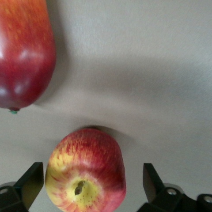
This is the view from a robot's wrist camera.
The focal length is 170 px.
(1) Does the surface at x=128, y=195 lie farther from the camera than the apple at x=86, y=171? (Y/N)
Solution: Y.
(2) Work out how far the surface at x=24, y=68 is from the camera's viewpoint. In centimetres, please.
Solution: The camera is 12.0 centimetres from the surface at x=24, y=68.
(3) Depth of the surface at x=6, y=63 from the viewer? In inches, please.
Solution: 4.5 inches, roughly.
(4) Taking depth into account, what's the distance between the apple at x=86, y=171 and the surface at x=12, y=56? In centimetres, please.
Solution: Approximately 9.6 centimetres.
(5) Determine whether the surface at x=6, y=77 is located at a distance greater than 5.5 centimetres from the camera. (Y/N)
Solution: Y.
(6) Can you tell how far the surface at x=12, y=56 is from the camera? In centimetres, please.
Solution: Somewhere near 11.4 centimetres.
